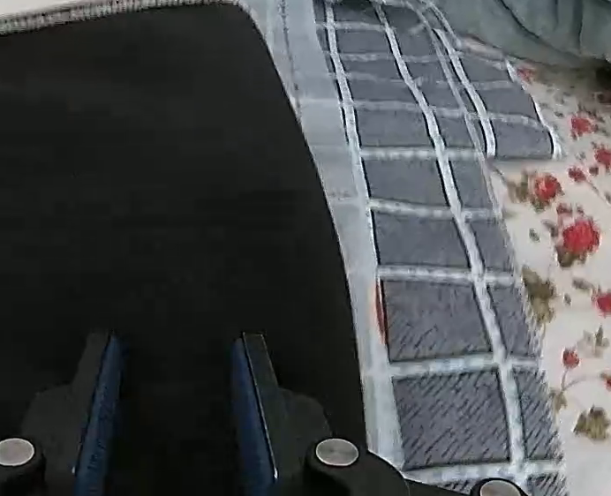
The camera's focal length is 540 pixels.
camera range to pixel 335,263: 13.9 cm
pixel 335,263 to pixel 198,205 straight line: 3.8 cm
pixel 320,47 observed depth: 34.1 cm
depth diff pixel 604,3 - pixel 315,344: 17.3 cm
